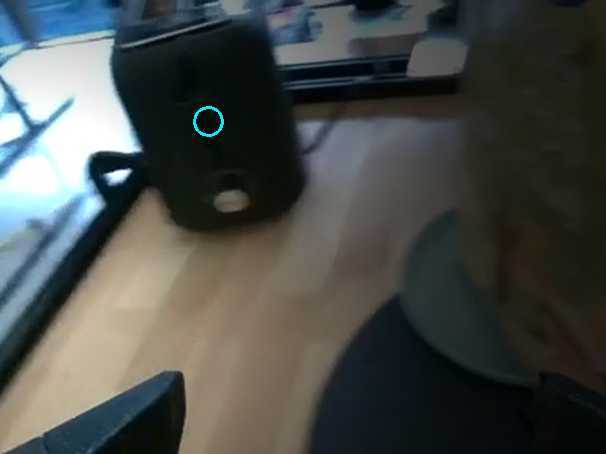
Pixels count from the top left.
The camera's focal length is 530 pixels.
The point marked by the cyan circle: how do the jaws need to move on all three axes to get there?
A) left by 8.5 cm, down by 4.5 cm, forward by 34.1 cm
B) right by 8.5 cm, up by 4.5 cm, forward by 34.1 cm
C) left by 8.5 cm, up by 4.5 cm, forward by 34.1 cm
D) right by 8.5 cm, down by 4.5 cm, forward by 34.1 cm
C
